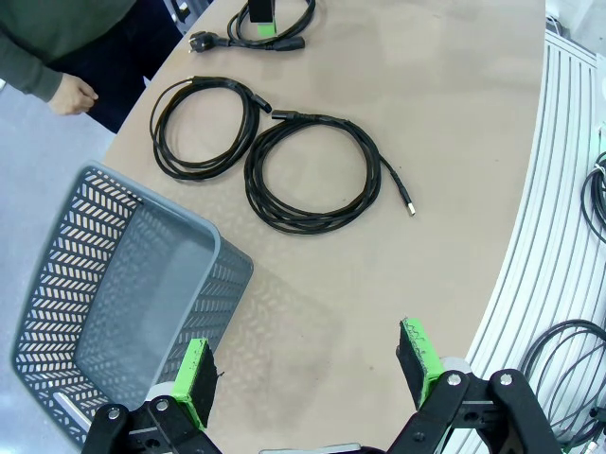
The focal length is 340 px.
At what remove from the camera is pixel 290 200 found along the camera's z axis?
0.42 metres

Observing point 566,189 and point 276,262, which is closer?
point 276,262

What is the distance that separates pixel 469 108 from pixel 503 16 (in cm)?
26.8

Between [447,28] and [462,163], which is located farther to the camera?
[447,28]

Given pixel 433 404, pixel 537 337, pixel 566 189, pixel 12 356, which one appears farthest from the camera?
pixel 566 189

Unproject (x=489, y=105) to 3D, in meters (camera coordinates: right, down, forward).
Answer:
(0.279, -0.188, 0.422)

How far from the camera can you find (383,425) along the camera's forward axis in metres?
0.34

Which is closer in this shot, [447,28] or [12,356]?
[12,356]

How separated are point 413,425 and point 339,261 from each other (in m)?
0.32

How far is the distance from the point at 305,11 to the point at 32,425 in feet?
6.50

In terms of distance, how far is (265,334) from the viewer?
1.252 feet

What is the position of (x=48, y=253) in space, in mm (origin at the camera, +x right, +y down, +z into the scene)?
(-308, 24, 348)

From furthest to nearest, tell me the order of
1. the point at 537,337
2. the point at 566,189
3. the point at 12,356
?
1. the point at 566,189
2. the point at 537,337
3. the point at 12,356

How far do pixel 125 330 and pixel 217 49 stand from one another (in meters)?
0.45

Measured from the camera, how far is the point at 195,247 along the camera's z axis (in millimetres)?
442

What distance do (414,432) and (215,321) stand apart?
1.053 ft

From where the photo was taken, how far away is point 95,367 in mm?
422

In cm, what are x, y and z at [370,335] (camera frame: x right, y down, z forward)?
(8.3, 11.4, 37.1)

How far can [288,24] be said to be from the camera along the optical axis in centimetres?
49.0

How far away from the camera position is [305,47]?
1.548 feet

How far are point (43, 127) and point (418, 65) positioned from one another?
201.6 cm

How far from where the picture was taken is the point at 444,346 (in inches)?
14.14

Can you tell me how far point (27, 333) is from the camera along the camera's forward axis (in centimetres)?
34.4
